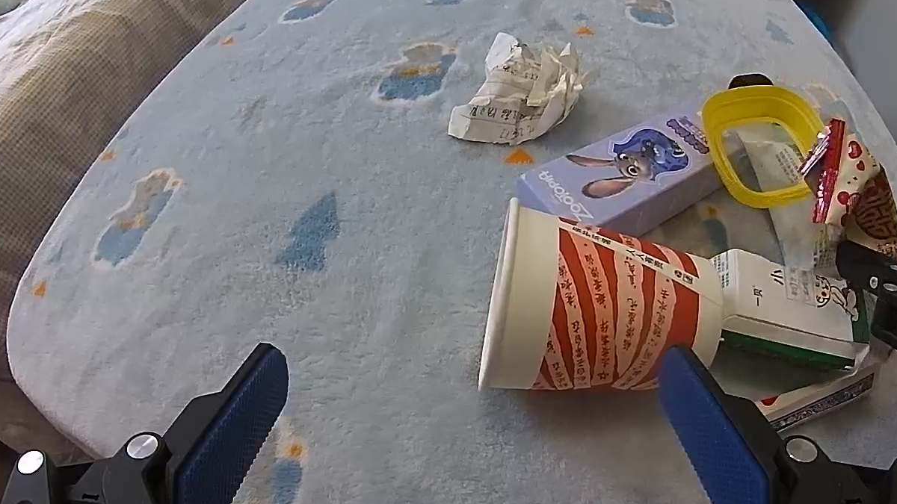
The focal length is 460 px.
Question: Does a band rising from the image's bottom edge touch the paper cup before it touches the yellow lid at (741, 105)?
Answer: Yes.

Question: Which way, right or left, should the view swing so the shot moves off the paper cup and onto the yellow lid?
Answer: Right.

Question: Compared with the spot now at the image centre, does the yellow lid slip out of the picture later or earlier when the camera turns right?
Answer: Later.

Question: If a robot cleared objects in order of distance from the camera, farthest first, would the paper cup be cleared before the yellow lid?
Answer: No.

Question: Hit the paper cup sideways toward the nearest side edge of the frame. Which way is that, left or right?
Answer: Right.

